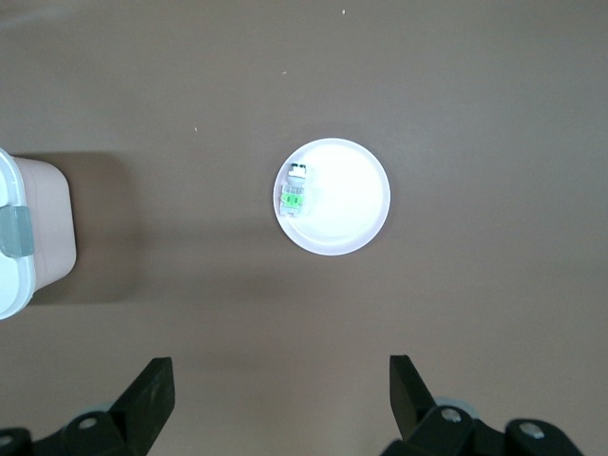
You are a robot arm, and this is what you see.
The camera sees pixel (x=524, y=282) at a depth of 61 cm.
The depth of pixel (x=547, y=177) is 58 cm.
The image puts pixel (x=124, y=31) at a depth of 57 cm.
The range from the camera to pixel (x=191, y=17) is 57 cm.
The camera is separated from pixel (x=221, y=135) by 59 cm.
